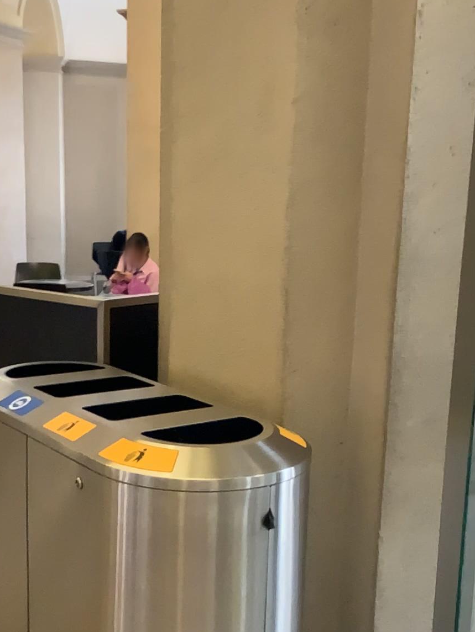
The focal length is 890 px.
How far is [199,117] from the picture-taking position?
2.50m

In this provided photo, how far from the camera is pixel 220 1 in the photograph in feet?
7.86

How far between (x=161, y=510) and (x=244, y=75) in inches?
46.3

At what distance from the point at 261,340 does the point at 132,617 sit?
0.83 meters

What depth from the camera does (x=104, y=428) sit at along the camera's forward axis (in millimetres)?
2040

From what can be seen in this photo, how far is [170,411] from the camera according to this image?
2.27 metres

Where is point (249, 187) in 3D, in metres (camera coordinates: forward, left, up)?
(2.35, -0.03, 0.34)

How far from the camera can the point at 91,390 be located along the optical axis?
2.40 meters

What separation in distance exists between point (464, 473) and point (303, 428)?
25.0 inches

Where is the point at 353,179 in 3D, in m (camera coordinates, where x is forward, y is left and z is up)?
(2.25, -0.29, 0.34)

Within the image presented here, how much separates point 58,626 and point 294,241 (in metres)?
1.12

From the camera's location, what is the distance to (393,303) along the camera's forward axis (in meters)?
2.16

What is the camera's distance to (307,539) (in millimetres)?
2408

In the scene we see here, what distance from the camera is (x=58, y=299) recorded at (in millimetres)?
3040

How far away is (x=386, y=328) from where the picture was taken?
2190 mm

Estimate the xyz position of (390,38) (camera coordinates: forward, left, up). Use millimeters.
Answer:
(2130, -358, 651)
